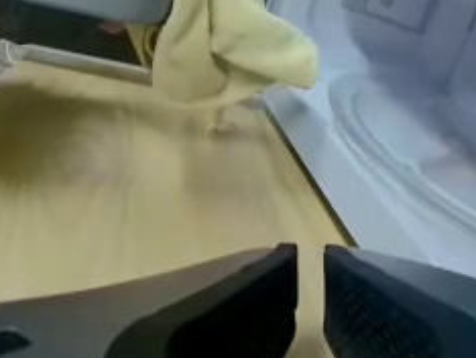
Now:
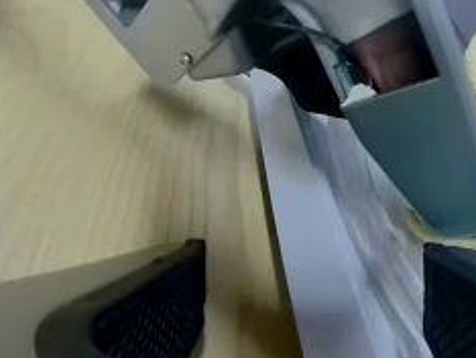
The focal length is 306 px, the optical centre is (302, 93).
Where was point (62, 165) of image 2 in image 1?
[159, 209]
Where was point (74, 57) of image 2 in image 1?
[126, 135]
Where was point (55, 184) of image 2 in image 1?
[161, 222]
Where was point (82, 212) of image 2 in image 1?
[188, 232]
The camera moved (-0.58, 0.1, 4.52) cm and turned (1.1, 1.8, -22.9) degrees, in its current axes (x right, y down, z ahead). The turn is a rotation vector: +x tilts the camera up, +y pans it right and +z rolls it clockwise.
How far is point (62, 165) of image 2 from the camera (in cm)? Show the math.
Match in image 1: (159, 209)
Lens distortion: too large to triangulate
Depth by eye ≈ 9.9 cm
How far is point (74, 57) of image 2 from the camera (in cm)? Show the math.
Match in image 1: (126, 135)
Lens distortion: too large to triangulate
Depth by eye ≈ 14.0 cm
